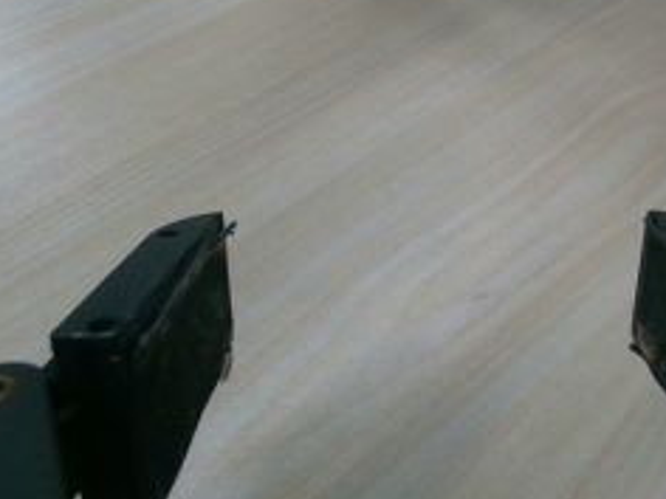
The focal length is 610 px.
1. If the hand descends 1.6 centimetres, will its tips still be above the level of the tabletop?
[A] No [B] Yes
B
